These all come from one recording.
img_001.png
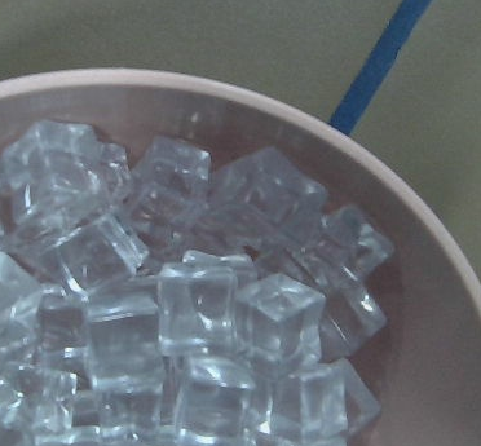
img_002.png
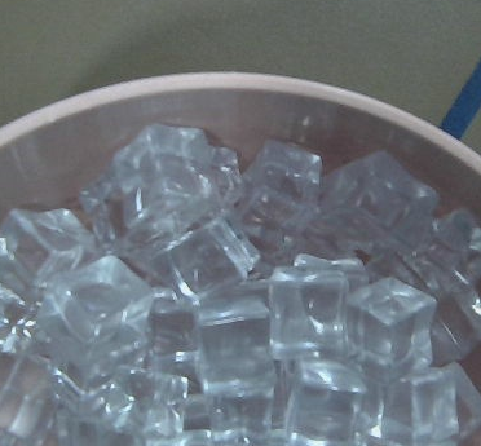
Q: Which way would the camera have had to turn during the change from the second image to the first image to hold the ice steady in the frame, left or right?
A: Left
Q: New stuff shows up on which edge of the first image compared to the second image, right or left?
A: Right
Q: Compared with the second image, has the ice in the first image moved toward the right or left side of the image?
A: Left
